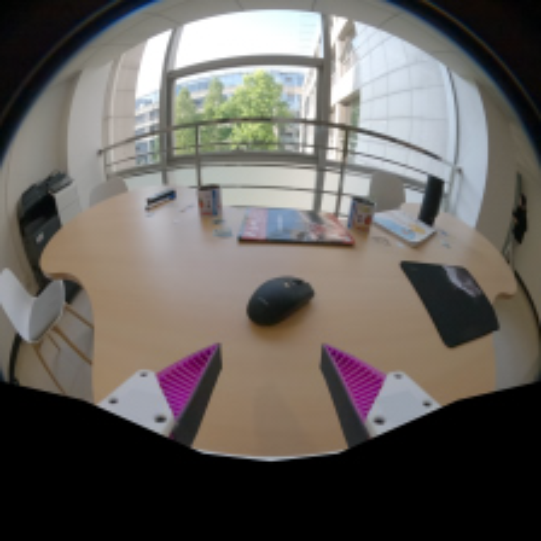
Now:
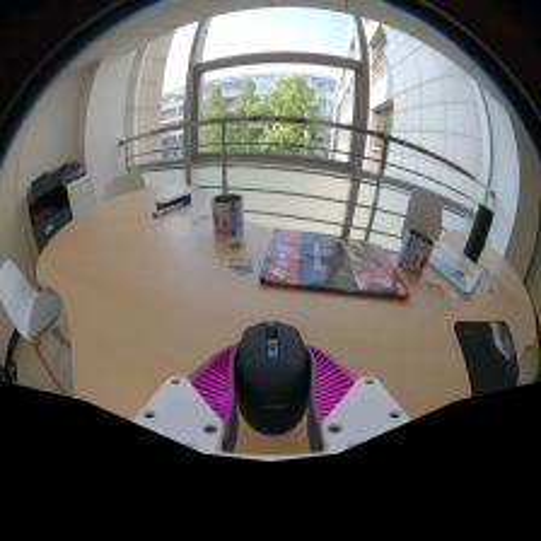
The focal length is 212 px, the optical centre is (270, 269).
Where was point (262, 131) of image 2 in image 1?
[230, 130]
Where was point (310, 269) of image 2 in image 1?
[275, 229]
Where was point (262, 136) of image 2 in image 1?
[231, 135]
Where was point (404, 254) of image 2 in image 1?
[350, 216]
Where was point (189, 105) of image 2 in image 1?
[164, 111]
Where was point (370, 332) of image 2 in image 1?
[322, 264]
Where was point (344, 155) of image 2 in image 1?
[309, 148]
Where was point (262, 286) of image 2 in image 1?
[239, 243]
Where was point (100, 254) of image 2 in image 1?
[104, 241]
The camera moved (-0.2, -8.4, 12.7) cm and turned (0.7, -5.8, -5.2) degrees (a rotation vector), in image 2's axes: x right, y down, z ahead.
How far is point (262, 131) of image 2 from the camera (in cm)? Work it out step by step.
In image 1: (230, 130)
Lens distortion: too large to triangulate
Depth: about 145.5 cm
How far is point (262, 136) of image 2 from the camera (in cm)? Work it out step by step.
In image 1: (231, 135)
Lens distortion: too large to triangulate
Depth: about 148.3 cm
